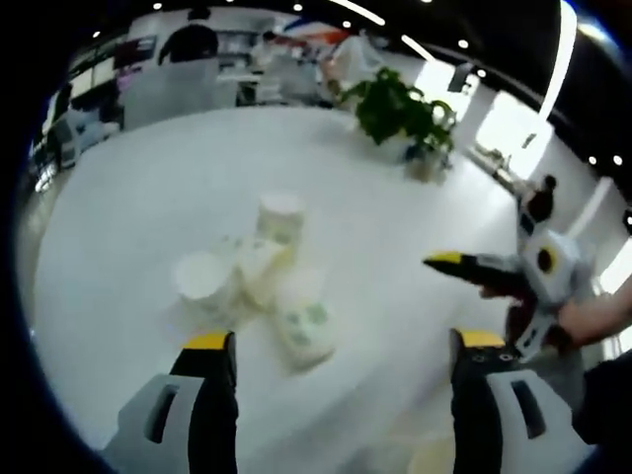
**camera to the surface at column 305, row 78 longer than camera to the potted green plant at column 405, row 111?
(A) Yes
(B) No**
A

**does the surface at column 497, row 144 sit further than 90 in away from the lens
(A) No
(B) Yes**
B

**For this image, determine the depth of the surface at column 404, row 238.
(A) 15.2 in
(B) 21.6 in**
A

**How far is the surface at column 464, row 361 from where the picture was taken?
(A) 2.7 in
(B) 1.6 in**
A

